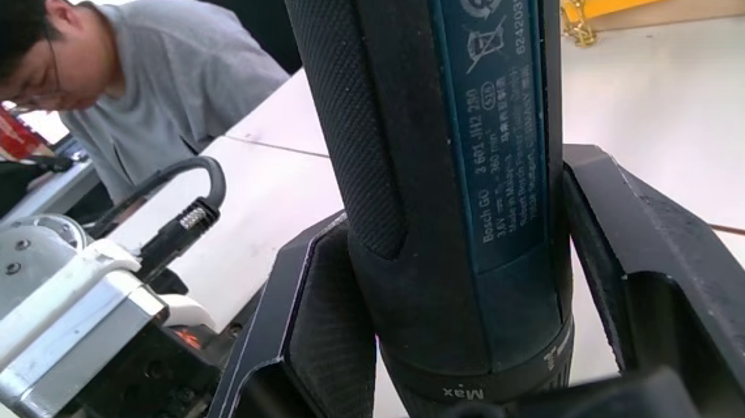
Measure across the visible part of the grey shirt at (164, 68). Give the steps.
Actual size ≈ 37.7 cm
Edge pixels: (70, 129), (238, 21)
Apparent size = √((238 - 70)² + (129 - 21)²) = 200 px
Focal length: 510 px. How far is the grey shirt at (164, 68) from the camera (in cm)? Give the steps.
Depth = focal length × actual size / apparent size = 510 × 37.7 / 200 = 96.1 cm
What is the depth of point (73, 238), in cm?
17.9
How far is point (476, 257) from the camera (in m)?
0.07
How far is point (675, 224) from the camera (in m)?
0.06
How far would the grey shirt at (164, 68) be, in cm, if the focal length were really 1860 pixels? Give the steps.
Depth = focal length × actual size / apparent size = 1860 × 37.7 / 200 = 350.6 cm
